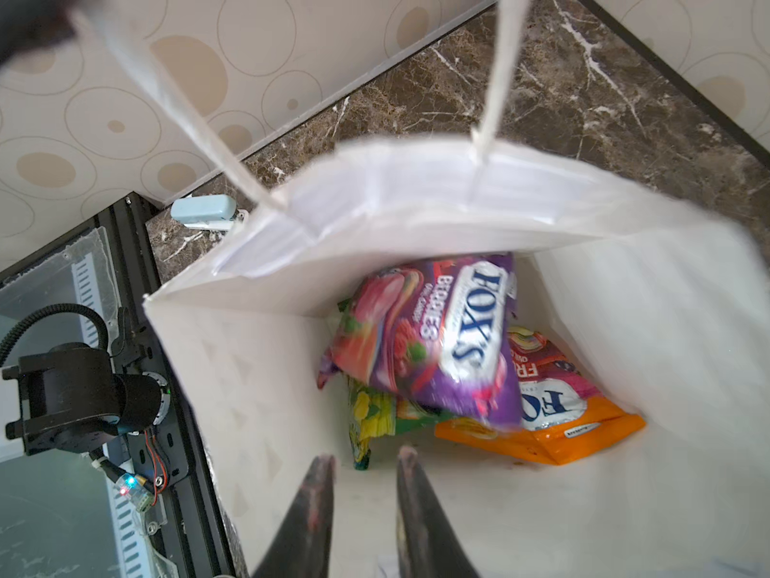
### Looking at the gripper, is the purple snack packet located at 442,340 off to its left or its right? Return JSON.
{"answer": "right"}

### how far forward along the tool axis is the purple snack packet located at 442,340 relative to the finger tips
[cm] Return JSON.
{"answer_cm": 9.3}

